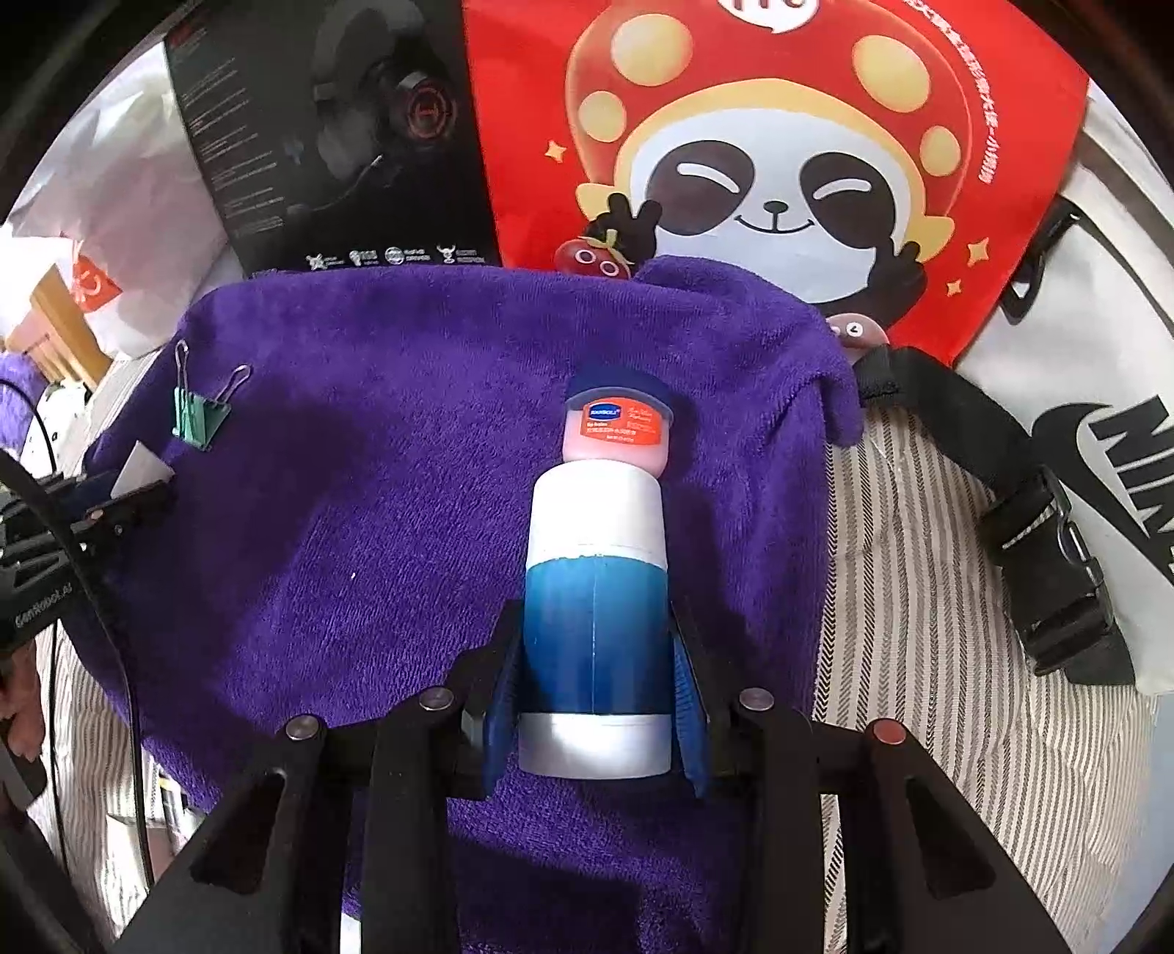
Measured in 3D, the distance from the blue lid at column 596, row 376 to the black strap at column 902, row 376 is 13 cm.
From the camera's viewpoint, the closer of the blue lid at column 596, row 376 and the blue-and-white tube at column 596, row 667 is the blue-and-white tube.
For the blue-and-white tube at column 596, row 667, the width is 3 cm.
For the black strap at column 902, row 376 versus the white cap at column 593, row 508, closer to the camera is the white cap.
